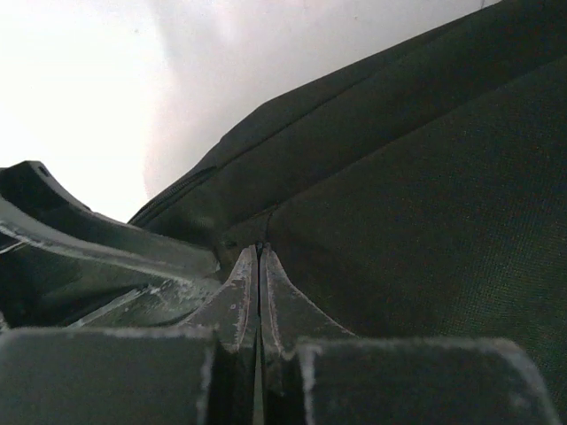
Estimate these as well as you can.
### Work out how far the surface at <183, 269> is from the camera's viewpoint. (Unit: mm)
165mm

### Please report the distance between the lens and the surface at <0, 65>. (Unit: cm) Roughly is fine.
44cm

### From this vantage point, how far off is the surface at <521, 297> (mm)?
138mm

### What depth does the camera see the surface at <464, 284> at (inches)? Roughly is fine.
6in

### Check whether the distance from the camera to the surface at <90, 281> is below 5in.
no

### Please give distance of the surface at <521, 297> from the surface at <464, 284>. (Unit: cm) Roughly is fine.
2cm

